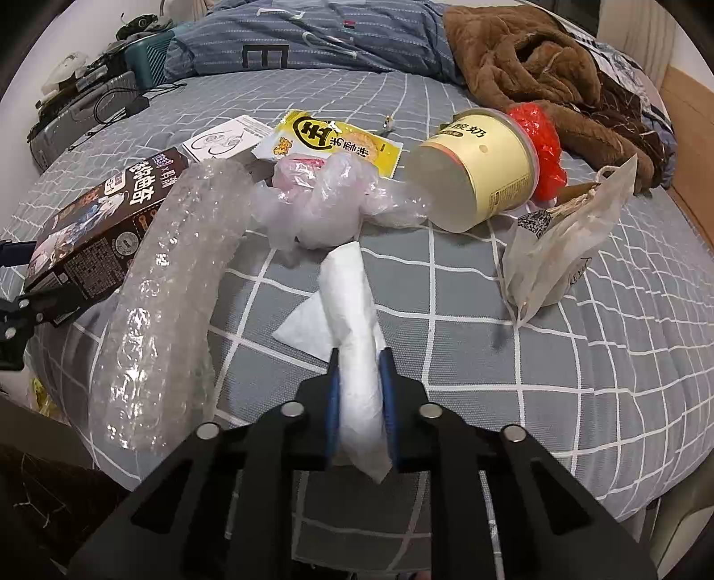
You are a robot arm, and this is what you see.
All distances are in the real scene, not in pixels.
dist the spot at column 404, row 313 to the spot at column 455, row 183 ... 0.083 m.
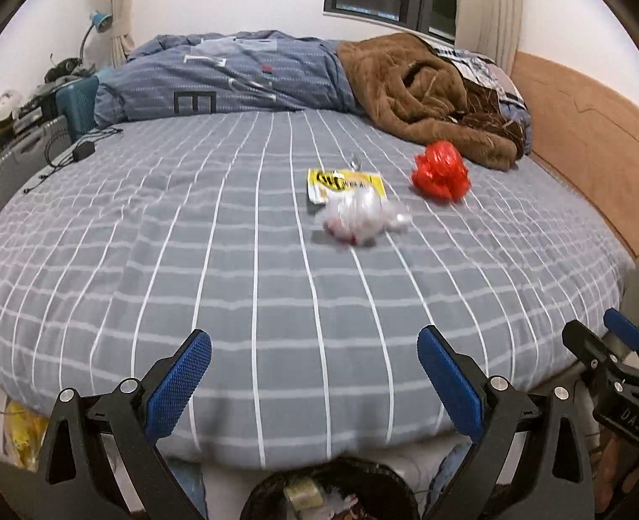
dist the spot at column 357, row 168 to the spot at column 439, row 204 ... 0.147 m.
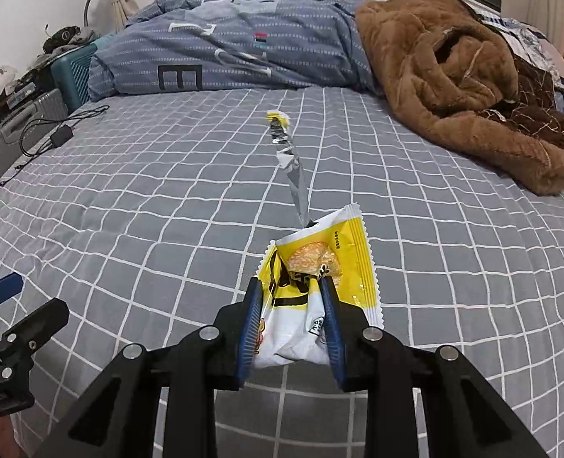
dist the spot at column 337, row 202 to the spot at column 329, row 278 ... 0.187 m.
